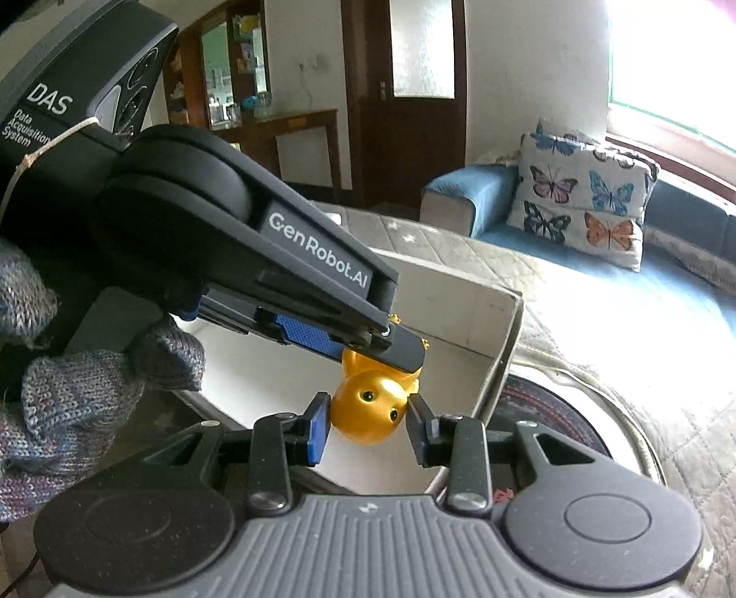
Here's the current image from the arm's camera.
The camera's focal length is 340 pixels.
What's the depth of the surface at (345,405) in this frame in centimetres?
Answer: about 12.7 centimeters
Assess if the surface at (476,357) is at a larger distance from the camera than the surface at (410,348).
Answer: yes
Give me the depth of the surface at (300,232). [centimetres]
Answer: about 7.6 centimeters
What distance is the surface at (413,178) from the camera at in centimetres?
Answer: about 224.3 centimeters
What's the depth to the surface at (514,247) in centimetres?
Answer: about 116.8 centimeters
depth of the surface at (553,204)
[centimetres]
Answer: about 122.1 centimeters
